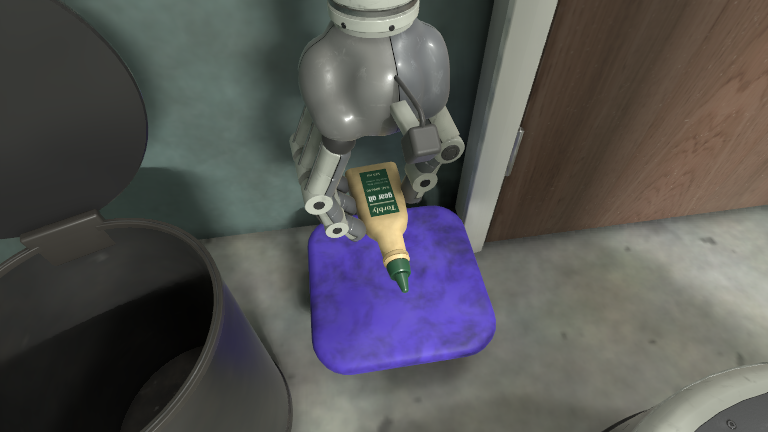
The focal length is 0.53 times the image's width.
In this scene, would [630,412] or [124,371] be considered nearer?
[124,371]

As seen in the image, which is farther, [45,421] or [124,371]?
[124,371]

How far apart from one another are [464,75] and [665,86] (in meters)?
0.276

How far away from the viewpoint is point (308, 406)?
0.644 metres

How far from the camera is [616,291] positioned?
762 mm

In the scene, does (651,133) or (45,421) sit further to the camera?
(651,133)

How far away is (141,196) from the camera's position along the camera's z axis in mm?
730

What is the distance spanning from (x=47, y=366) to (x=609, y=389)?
762 millimetres

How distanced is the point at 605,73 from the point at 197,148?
60.6 centimetres

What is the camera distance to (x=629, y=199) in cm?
78.2

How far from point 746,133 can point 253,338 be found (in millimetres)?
820

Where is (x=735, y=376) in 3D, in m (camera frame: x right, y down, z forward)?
(0.350, 0.160, 0.416)

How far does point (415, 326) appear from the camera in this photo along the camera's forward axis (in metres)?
0.584

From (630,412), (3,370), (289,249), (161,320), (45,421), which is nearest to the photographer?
(3,370)

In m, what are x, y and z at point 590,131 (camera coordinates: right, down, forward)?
(0.309, -0.127, 0.627)

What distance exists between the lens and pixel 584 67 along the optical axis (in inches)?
21.07

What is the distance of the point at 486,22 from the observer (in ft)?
1.898

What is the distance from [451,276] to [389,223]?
274 millimetres

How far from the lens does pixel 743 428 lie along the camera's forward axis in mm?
382

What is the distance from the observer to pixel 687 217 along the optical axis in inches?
34.14

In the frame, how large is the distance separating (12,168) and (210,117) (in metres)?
0.290

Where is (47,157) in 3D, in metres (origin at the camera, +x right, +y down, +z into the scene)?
(-0.301, -0.052, 0.375)

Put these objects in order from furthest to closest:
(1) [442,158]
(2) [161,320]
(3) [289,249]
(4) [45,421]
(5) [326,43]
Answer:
(3) [289,249]
(2) [161,320]
(4) [45,421]
(1) [442,158]
(5) [326,43]
